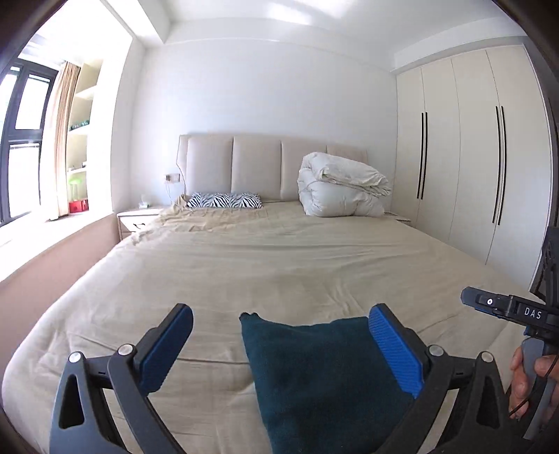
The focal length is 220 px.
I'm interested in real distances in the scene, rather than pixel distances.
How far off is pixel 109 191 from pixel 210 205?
1.06 metres

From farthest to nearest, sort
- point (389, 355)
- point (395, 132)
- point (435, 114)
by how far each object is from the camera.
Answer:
point (395, 132) → point (435, 114) → point (389, 355)

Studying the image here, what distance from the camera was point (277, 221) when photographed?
1.30 metres

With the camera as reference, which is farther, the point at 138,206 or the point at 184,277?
the point at 138,206

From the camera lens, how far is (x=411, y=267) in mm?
738

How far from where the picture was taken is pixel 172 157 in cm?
184.5

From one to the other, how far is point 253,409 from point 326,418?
0.10 meters

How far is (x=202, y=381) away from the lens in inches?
10.29

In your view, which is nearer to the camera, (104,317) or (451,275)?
(104,317)

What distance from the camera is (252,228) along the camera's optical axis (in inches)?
43.59

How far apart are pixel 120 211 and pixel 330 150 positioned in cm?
222.7

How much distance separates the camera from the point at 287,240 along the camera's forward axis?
0.97 m

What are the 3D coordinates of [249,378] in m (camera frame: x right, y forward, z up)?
(-0.047, 0.283, -0.213)

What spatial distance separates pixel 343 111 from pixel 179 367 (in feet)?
8.30

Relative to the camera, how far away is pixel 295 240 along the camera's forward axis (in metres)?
0.98

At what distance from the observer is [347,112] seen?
201.5 centimetres

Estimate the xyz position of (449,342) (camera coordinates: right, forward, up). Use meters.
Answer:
(0.390, 0.336, -0.233)
